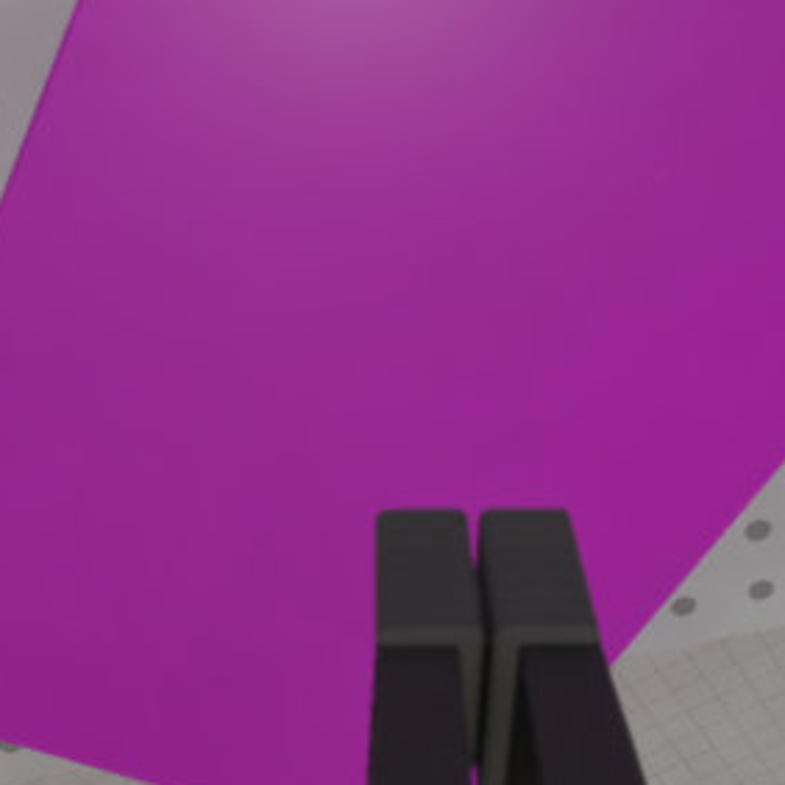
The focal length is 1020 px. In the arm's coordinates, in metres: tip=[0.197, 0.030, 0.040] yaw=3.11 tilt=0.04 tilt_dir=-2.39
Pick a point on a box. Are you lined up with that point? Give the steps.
Box: at (452, 243)
Going straight down, the gripper lands at: (422, 335)
Offset right in the picture ≈ 0.003 m
Offset up in the picture ≈ 0.016 m
Picture right, in the arm's axes = (cos(yaw), sin(yaw)) = (cos(3.11), sin(3.11)) = (-1.000, 0.032)
Picture up, in the arm's axes = (-sin(yaw), cos(yaw)) = (-0.032, -1.000)
Move = offset right × picture right + offset up × picture up = 0.003 × (-1.000, 0.032) + 0.016 × (-0.032, -1.000) = (-0.004, -0.016) m
Goal = tip + move = (0.197, 0.030) + (-0.004, -0.016) = (0.193, 0.014) m
Length of the move = √((-0.004)² + (-0.016)²) = 0.016 m
Lined up (within 0.02 m)? 0.016 < 0.02, so yes
